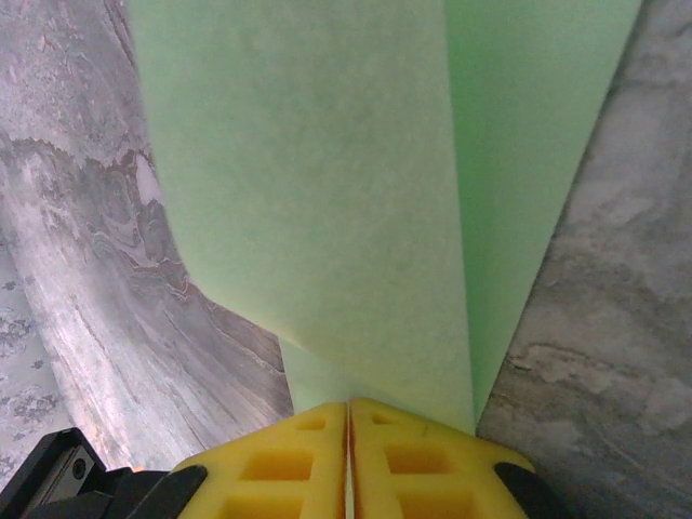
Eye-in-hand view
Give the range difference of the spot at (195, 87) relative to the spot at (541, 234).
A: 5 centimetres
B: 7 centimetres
A
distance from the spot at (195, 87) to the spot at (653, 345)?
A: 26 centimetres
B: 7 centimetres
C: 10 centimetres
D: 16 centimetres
C
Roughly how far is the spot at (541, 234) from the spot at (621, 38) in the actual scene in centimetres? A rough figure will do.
2 centimetres
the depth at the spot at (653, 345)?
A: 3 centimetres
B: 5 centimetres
B
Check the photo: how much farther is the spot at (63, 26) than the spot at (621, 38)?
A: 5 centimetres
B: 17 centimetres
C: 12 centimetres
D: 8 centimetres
C
